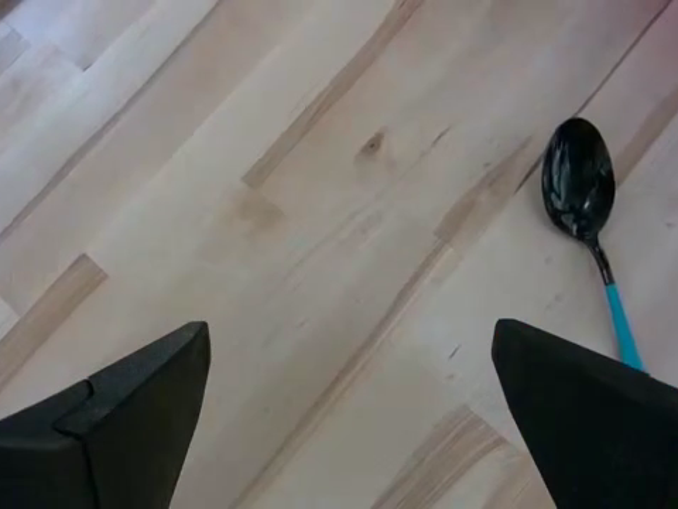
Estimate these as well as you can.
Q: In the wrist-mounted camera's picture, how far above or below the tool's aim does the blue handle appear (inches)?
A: Aligning the fingers with the blue handle, as seen in the wrist camera, takes a vertical move of 2.9 in down.
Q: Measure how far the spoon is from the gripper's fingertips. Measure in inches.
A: Right now, the spoon is 8.2 in from the gripper tips.
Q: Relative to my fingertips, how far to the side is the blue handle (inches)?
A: The lateral shift required before the jaws line up with the blue handle is 6.3 in to the right.
